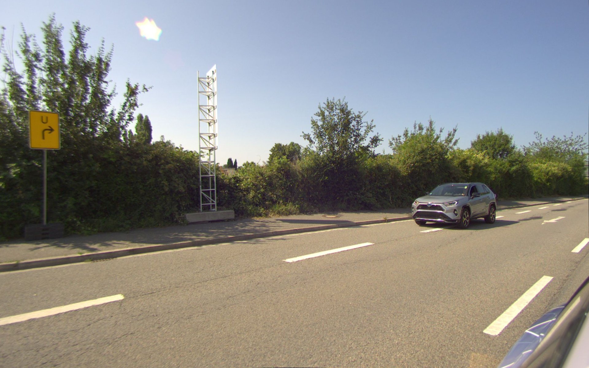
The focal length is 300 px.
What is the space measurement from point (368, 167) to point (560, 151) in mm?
48056

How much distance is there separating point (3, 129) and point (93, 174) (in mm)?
2648

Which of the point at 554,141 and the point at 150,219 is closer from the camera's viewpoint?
the point at 150,219

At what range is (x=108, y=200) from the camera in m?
9.41

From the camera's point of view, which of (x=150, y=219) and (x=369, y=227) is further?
(x=369, y=227)

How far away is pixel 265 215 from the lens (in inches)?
484

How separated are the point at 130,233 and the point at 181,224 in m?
1.75

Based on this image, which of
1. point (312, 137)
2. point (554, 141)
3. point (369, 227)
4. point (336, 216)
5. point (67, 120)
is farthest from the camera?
point (554, 141)

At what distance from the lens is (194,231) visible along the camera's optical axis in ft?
30.2

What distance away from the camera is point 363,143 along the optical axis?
16.3 metres

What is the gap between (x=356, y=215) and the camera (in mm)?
13642

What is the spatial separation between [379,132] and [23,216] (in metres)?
14.5

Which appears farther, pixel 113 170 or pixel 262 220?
pixel 262 220

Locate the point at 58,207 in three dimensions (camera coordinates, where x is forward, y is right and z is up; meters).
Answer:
(8.43, -6.42, -0.73)

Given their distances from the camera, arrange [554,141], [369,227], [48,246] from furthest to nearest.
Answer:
[554,141], [369,227], [48,246]

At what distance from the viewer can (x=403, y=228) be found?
430 inches

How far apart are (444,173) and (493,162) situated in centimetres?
1231

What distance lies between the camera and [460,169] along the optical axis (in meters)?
22.5

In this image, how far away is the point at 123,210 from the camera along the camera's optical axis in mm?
9793

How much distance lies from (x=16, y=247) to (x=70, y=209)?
1.76 meters

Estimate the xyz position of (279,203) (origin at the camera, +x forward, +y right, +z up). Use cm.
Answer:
(1368, -52, -100)

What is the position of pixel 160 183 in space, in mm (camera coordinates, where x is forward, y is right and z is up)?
(10191, -4349, -101)

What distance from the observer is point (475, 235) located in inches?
358
